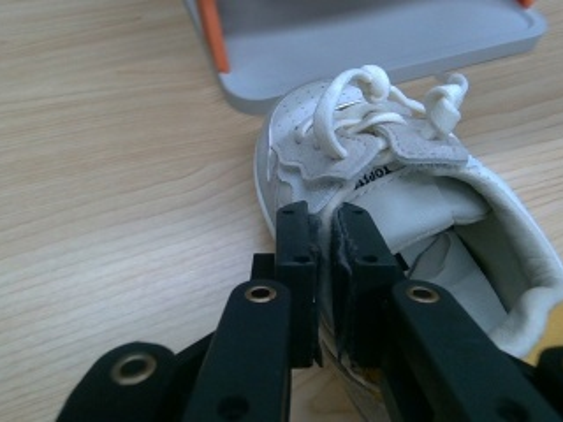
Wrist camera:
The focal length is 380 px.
the spot at pixel (241, 94) observed depth (centimeters)	22.5
the spot at pixel (236, 301) depth (from camera) (centimeters)	7.0
extra camera distance the spot at pixel (310, 74) compared to the spot at pixel (60, 203) (centimeters)	4.5
